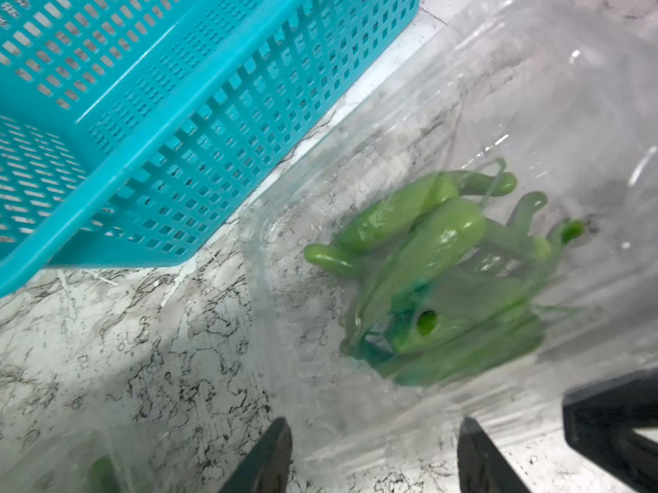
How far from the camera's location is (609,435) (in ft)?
0.237

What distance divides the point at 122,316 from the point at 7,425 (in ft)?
0.338

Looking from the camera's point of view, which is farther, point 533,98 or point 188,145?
point 533,98

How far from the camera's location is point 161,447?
0.202m

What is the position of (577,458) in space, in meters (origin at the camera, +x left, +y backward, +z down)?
(-0.125, -0.138, 0.100)

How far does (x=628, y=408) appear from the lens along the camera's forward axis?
73 millimetres

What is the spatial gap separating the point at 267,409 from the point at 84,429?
5.12 inches

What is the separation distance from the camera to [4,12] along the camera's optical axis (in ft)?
0.882

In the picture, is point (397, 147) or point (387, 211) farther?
point (397, 147)

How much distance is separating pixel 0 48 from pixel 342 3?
0.278 meters

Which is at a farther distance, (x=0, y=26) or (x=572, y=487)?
(x=0, y=26)

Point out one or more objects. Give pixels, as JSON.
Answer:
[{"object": "clear container", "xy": [536, 120]}]

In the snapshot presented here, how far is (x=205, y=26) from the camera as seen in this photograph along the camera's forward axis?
1.024ft

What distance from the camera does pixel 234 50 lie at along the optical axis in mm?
139

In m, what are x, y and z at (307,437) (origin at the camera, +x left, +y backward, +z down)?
(0.011, -0.178, 0.103)

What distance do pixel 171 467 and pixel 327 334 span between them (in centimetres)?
12.2

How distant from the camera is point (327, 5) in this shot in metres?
0.169

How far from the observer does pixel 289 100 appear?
0.198m
